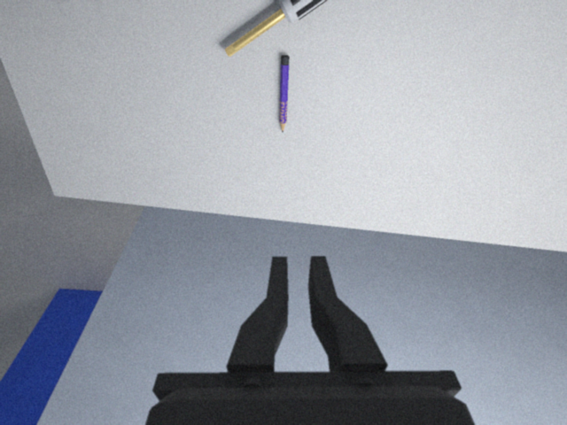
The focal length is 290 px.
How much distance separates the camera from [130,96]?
1.112 ft

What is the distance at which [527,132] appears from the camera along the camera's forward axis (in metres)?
0.40

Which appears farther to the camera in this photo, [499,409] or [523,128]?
[499,409]

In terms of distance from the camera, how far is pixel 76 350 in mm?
556

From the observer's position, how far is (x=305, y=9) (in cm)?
27.3

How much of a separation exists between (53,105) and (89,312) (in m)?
1.85

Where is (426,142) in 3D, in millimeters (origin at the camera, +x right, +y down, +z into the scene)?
(196, -95, 398)

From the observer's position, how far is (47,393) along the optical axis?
143.3cm

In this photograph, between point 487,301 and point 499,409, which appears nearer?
point 499,409

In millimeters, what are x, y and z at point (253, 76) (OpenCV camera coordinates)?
(-34, -156, 332)

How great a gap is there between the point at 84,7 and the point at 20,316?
8.464ft

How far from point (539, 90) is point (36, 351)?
222.6cm

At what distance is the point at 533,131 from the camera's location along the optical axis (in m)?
0.40

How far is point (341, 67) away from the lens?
1.083ft

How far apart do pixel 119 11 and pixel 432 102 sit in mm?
362

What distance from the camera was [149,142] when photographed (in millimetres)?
377

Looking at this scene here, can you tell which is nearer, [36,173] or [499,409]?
[499,409]

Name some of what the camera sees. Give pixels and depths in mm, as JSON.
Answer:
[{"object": "pencil", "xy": [283, 90], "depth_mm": 335}, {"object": "screwdriver", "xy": [287, 11], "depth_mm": 273}]
